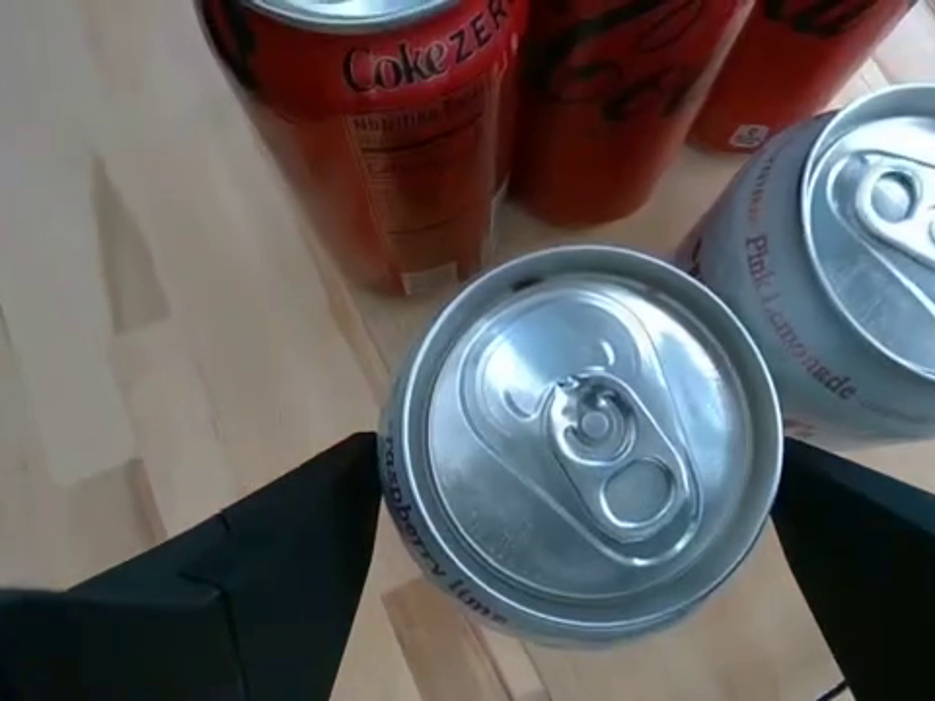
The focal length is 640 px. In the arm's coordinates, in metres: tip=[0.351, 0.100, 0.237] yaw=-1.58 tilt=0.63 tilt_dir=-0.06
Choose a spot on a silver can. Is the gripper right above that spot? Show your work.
Silver can: at (581, 442)
Going straight down, the gripper lands at: (591, 457)
Error right in the picture ≈ -0.004 m
Error up in the picture ≈ 0.000 m
Picture right, in the arm's axes = (cos(yaw), sin(yaw)) = (cos(-1.58), sin(-1.58)) = (-0.009, -1.000)
Picture up, in the arm's axes = (-sin(yaw), cos(yaw)) = (1.000, -0.009)
Move = error right × picture right + error up × picture up = -0.004 × (-0.009, -1.000) + 0.000 × (1.000, -0.009) = (0.000, 0.004) m
Target = tip + move = (0.351, 0.100) + (0.000, 0.004) = (0.351, 0.104) m
Length of the move = √(0.000² + 0.004²) = 0.004 m
Lined up (within 0.02 m)? 0.004 < 0.02, so yes
